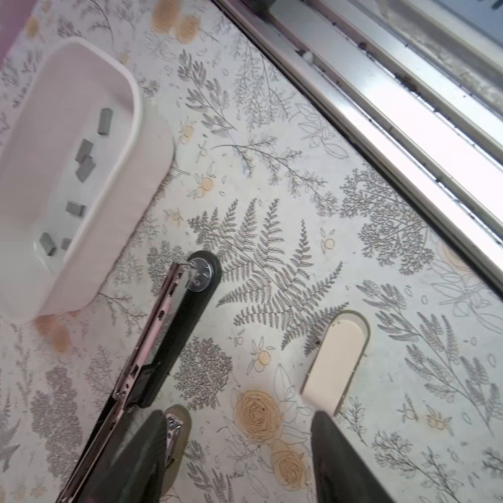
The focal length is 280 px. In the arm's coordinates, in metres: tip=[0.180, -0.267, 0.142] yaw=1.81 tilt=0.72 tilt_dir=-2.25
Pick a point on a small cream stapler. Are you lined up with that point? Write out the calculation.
Small cream stapler: pixel (334, 361)
Where the gripper would land if lowered vertically: (309, 359)
Error right in the image ≈ 0.016 m
Error up in the image ≈ 0.001 m
Image right, in the arm's axes = (cos(yaw), sin(yaw)) = (cos(1.81), sin(1.81)) = (-0.237, 0.972)
Image up, in the arm's axes = (-sin(yaw), cos(yaw)) = (-0.972, -0.237)
Move = error right * image right + error up * image up = 0.016 * (-0.237, 0.972) + 0.001 * (-0.972, -0.237) = (-0.005, 0.015) m
Target = tip + move = (0.180, -0.267) + (-0.005, 0.015) = (0.175, -0.252) m
Length of the move = sqrt((-0.005)^2 + 0.015^2) = 0.016 m
Lined up (within 0.02 m)? 0.016 < 0.02, so yes
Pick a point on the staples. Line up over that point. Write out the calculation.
Staples: pixel (85, 156)
Where the gripper would land if lowered vertically: (309, 359)
Error right in the image ≈ -0.265 m
Error up in the image ≈ 0.191 m
Image right, in the arm's axes = (cos(yaw), sin(yaw)) = (cos(1.81), sin(1.81)) = (-0.237, 0.972)
Image up, in the arm's axes = (-sin(yaw), cos(yaw)) = (-0.972, -0.237)
Move = error right * image right + error up * image up = -0.265 * (-0.237, 0.972) + 0.191 * (-0.972, -0.237) = (-0.123, -0.303) m
Target = tip + move = (0.180, -0.267) + (-0.123, -0.303) = (0.057, -0.570) m
Length of the move = sqrt((-0.123)^2 + (-0.303)^2) = 0.327 m
Lined up before moving (within 0.02 m)? 0.327 >= 0.02, so no
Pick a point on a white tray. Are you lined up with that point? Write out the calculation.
White tray: pixel (137, 99)
Where the gripper would land if lowered vertically: (309, 359)
Error right in the image ≈ -0.122 m
Error up in the image ≈ 0.183 m
Image right, in the arm's axes = (cos(yaw), sin(yaw)) = (cos(1.81), sin(1.81)) = (-0.237, 0.972)
Image up, in the arm's axes = (-sin(yaw), cos(yaw)) = (-0.972, -0.237)
Move = error right * image right + error up * image up = -0.122 * (-0.237, 0.972) + 0.183 * (-0.972, -0.237) = (-0.149, -0.162) m
Target = tip + move = (0.180, -0.267) + (-0.149, -0.162) = (0.031, -0.429) m
Length of the move = sqrt((-0.149)^2 + (-0.162)^2) = 0.220 m
Lined up (within 0.02 m)? 0.220 >= 0.02, so no
